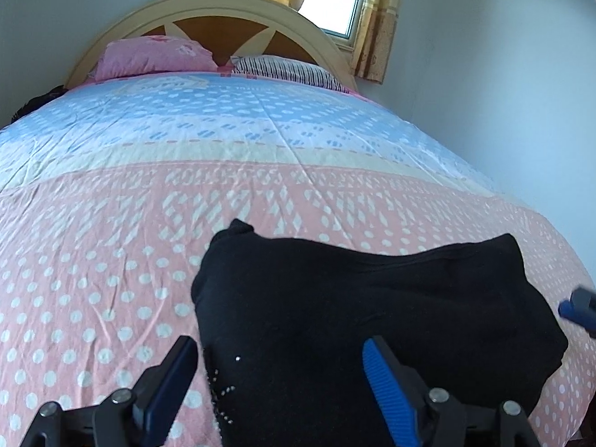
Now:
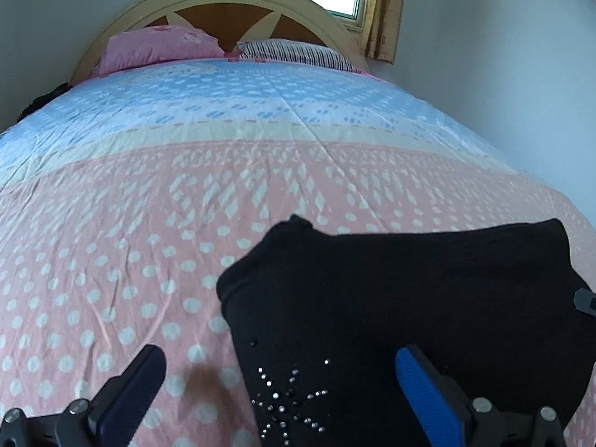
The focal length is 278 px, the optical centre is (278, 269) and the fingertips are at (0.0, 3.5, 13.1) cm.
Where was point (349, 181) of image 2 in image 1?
[325, 204]
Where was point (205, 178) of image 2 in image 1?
[194, 196]
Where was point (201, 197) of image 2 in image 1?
[191, 214]
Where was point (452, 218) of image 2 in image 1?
[420, 239]
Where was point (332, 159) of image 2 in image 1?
[312, 182]
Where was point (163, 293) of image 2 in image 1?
[157, 298]
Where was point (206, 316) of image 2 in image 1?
[193, 319]
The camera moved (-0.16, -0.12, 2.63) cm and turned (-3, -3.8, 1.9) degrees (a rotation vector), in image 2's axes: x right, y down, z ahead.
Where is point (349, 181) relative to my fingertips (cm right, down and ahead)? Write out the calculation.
Same point in image 1: (325, 204)
Lens distortion: small
Without the rotation = (325, 204) rotated by (3, 3.8, -1.9) degrees = (343, 186)
Disparity in x = 343 - 349 = -6 px, too small to triangulate
Depth ≈ 25.4 cm
Right of the camera ≈ 6.9 cm
Down from the camera ≈ -8.5 cm
From the fingertips = (right, down, depth) - fingertips = (6.9, -8.5, 25.4) - (0.0, 3.5, 13.1) = (6.9, -12.0, 12.3) cm
Would the fingertips close on that exact spot? no
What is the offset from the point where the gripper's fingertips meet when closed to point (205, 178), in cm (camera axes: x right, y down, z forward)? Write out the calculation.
Same point in image 1: (194, 196)
Lens distortion: small
Without the rotation = (194, 196) rotated by (3, 3.8, -1.9) degrees = (210, 184)
Disparity in y = 184 - 178 = 6 px, too small to triangulate
Depth ≈ 23.5 cm
Right of the camera ≈ -6.6 cm
Down from the camera ≈ -8.1 cm
From the fingertips = (right, down, depth) - fingertips = (-6.6, -8.1, 23.5) - (0.0, 3.5, 13.1) = (-6.6, -11.6, 10.4) cm
Would the fingertips close on that exact spot? no
